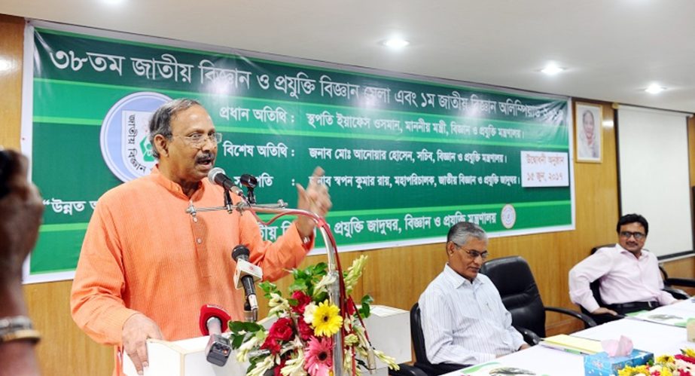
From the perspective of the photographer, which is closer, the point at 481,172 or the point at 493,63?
the point at 493,63

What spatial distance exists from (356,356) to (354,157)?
272cm

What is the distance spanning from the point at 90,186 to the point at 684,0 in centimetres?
313

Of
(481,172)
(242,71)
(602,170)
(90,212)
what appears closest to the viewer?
(90,212)

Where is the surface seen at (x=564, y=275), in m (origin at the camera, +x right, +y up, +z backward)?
(2.13, -0.86, -5.48)

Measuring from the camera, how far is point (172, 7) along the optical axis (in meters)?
2.63

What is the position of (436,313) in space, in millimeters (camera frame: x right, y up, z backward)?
(440, -619, -2766)

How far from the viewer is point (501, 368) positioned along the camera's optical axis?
2152 millimetres

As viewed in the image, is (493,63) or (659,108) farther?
(659,108)

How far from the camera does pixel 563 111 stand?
5.53m

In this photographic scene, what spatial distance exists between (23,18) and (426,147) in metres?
2.82

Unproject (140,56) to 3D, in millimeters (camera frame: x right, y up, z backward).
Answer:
(-1150, 732, -3102)

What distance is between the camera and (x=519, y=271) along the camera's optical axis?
11.5ft

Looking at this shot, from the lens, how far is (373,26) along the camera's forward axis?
9.99 feet

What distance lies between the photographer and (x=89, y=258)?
1596mm

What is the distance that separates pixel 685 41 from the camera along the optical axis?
11.6ft

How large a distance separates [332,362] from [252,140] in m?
2.45

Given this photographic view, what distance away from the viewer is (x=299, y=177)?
12.1 feet

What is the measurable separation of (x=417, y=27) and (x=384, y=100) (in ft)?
3.69

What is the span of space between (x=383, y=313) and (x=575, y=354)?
1.27m

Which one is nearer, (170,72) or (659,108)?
(170,72)

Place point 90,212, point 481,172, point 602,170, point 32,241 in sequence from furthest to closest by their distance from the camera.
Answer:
point 602,170 > point 481,172 > point 90,212 > point 32,241

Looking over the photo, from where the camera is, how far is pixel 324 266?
1305 millimetres
